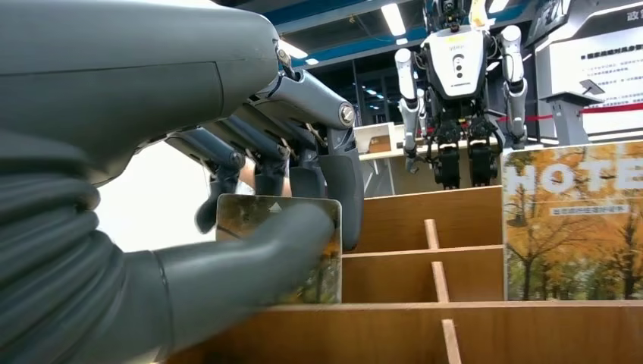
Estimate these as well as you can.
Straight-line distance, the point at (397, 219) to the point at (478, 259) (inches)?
Around 1.7 inches
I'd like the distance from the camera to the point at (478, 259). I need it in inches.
Around 5.1 inches
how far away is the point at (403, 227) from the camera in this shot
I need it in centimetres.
Around 16.2 centimetres
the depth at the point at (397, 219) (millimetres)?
Around 163 millimetres
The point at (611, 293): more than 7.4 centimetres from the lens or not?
Yes
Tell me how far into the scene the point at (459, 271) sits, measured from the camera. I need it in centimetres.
Around 13.0 centimetres
